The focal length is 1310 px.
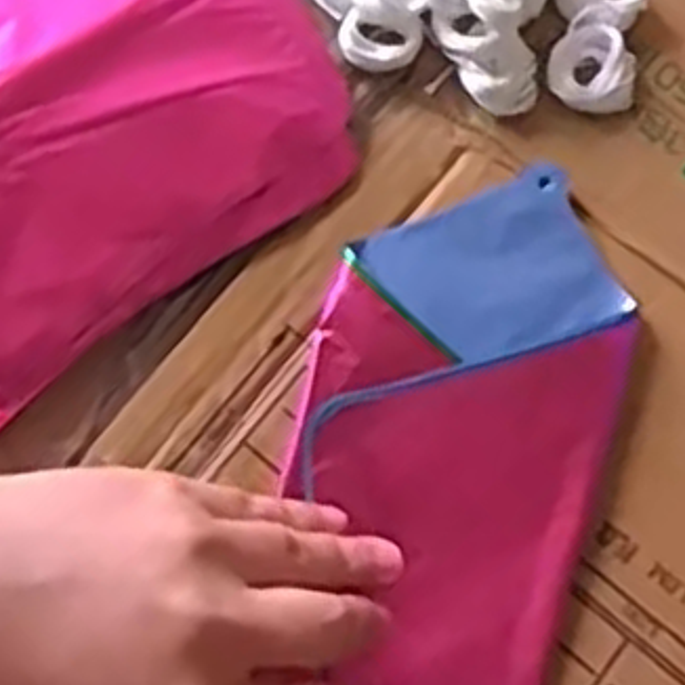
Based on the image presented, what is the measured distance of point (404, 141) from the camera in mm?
436

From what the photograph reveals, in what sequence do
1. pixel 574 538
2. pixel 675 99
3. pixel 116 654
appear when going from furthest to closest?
pixel 675 99, pixel 574 538, pixel 116 654

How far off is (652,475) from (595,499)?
0.021m

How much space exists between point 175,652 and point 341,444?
0.098 meters

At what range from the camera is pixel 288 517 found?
0.395 metres

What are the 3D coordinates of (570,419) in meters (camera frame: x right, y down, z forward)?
(0.068, 0.022, 0.415)

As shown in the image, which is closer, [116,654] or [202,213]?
[116,654]

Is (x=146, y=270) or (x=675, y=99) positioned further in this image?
(x=675, y=99)

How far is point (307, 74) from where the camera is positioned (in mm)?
426

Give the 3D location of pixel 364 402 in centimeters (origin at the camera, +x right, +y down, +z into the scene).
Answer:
(0.6, 1.8, 41.7)

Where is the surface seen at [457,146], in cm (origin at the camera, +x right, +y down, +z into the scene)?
(3.8, -6.5, 43.9)

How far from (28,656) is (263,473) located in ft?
0.338

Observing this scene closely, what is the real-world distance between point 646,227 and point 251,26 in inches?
5.72

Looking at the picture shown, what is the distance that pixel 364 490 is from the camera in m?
0.413

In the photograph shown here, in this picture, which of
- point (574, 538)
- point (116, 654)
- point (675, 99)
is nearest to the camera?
point (116, 654)

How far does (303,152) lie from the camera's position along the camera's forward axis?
42.4cm

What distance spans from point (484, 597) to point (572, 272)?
0.339 ft

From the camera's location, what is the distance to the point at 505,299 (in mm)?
423

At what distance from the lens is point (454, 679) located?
0.405m

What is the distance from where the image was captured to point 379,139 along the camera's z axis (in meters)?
0.434

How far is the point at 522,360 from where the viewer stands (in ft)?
1.370

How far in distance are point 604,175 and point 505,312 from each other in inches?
2.44
